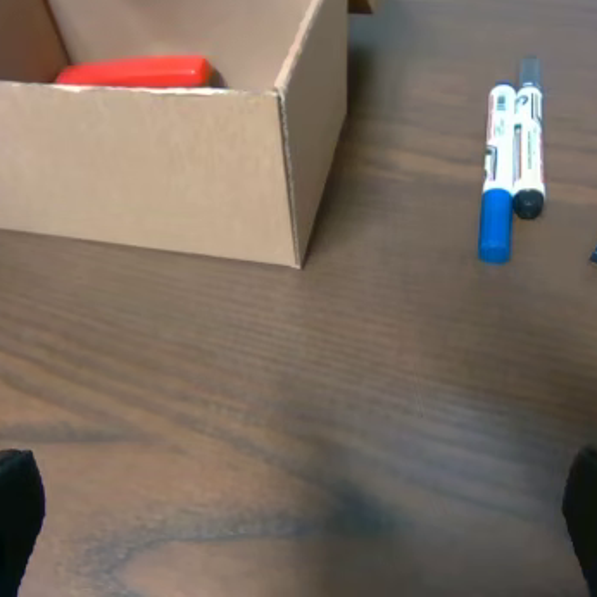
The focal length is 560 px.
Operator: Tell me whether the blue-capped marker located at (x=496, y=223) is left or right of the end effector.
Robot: right
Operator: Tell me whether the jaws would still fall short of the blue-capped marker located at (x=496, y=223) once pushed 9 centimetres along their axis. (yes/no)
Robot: yes
